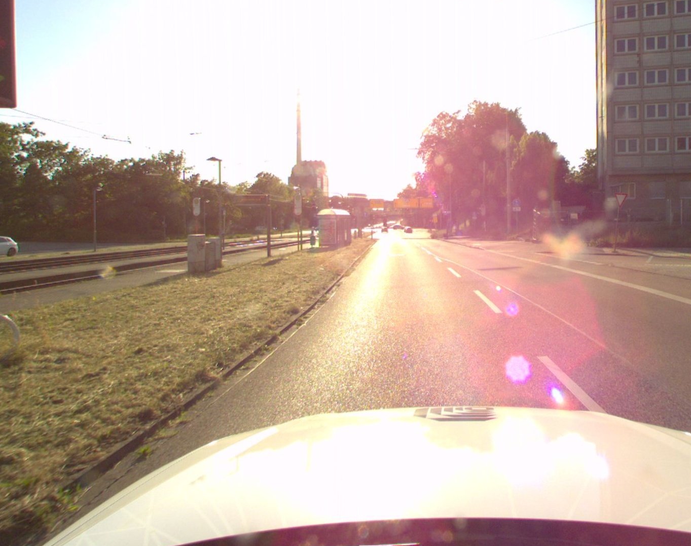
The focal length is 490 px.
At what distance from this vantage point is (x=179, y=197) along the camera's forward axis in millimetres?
83254

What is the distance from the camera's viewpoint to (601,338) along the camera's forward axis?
232 inches

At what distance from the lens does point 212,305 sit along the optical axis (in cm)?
1049

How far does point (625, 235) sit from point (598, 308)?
1891cm

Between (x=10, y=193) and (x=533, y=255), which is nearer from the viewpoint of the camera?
(x=533, y=255)

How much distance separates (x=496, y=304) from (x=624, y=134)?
1376 inches

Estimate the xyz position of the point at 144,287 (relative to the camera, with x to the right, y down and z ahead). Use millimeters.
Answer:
(-5190, 292, 14792)

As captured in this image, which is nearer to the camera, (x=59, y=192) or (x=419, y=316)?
(x=419, y=316)

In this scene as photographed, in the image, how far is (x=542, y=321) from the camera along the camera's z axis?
279 inches

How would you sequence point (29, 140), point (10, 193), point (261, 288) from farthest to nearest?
point (29, 140), point (10, 193), point (261, 288)

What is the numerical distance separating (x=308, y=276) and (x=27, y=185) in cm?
6298

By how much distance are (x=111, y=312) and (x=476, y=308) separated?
275 inches

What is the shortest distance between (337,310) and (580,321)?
169 inches

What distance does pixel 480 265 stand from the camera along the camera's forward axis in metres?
17.1

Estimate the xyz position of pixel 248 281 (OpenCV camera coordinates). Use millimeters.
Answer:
(-2580, 181, 14945)

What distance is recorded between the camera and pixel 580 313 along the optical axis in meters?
7.39

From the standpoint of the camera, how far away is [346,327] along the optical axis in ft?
25.2

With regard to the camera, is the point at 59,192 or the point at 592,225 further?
the point at 59,192

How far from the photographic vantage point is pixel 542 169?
132ft

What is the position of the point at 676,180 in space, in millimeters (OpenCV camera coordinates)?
(26080, -7049, 34087)

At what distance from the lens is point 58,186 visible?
69073mm

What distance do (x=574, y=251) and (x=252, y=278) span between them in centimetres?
1552

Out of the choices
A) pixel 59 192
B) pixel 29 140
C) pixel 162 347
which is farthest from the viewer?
pixel 29 140
